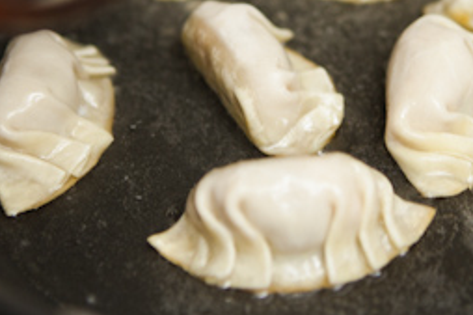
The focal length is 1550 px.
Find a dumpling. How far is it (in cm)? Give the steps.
Position in the image: (291, 224)
Opposite edges: (149, 239), (432, 213)
Size in the image = √((432 − 149)² + (239 − 213)²) = 284 px
Actual size ≈ 7.8 cm
Depth = focal length × actual size ÷ size in the image = 1550 × 7.8 ÷ 284 = 42.6 cm
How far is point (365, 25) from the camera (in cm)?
49.8
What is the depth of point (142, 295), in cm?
42.0
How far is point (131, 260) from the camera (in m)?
0.429
